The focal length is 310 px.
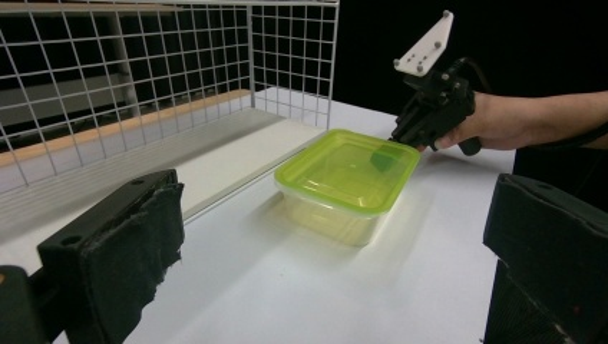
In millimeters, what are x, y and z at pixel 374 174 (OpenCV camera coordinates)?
(80, 2, 354)

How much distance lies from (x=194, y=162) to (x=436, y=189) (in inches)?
11.50

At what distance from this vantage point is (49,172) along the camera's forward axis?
336 millimetres

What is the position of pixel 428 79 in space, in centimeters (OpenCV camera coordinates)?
(13.3, -10.0, 33.4)

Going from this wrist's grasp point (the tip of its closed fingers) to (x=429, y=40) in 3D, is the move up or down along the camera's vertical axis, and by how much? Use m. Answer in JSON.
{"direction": "up", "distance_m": 0.150}

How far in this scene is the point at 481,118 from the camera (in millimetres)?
366

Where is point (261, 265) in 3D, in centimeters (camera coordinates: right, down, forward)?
(-3.5, 7.8, 25.8)

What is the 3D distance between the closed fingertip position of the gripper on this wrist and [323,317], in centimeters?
14.1

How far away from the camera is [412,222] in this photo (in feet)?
1.038

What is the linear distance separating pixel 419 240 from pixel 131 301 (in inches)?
10.73

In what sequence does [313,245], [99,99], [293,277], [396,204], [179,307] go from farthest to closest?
[99,99], [396,204], [313,245], [293,277], [179,307]

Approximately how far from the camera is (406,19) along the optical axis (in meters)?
0.690

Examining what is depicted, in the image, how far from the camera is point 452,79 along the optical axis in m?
0.320

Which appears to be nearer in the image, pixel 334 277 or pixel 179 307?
pixel 179 307

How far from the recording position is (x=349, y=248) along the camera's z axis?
11.00 inches

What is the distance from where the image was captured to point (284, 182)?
28.9cm

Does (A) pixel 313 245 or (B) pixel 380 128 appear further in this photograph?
(B) pixel 380 128

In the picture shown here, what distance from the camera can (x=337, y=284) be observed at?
0.800 feet

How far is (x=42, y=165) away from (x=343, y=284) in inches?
14.03

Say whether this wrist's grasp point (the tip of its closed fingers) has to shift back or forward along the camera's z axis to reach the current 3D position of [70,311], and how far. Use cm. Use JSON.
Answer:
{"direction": "back", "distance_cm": 5.7}

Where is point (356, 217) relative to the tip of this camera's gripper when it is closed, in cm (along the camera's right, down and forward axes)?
(3.4, 3.0, 14.8)

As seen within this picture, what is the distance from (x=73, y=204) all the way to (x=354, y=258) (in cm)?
26.6

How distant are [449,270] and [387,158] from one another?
0.457ft

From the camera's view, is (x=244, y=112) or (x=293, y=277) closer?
(x=293, y=277)

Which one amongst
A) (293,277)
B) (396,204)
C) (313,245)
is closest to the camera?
(293,277)

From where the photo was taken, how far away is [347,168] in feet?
1.197

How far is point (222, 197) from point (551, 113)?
38.9 centimetres
